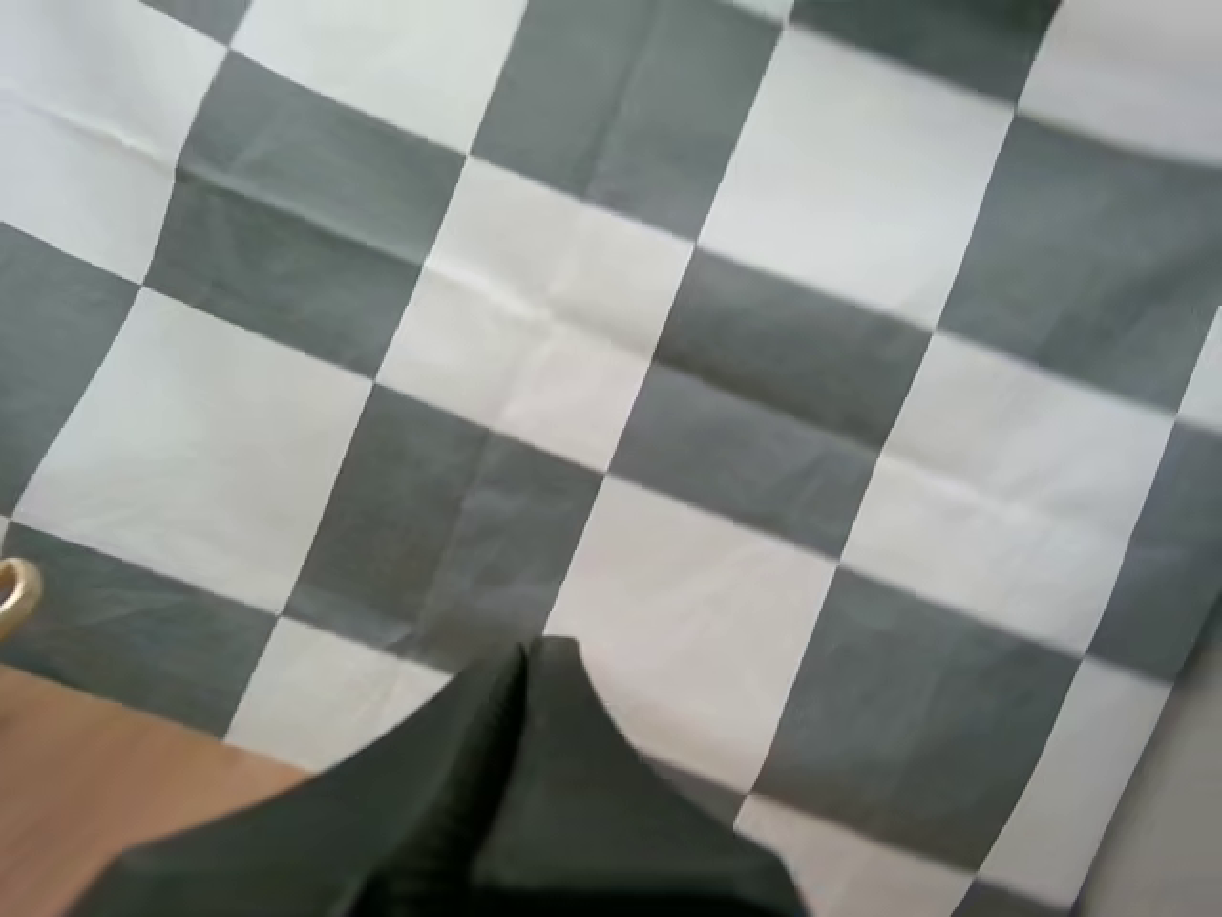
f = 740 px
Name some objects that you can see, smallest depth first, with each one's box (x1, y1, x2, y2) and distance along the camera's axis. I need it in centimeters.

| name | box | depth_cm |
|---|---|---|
| gold metal ring | [0, 558, 42, 640] | 35.1 |
| checkered cloth | [0, 0, 1222, 917] | 45.8 |

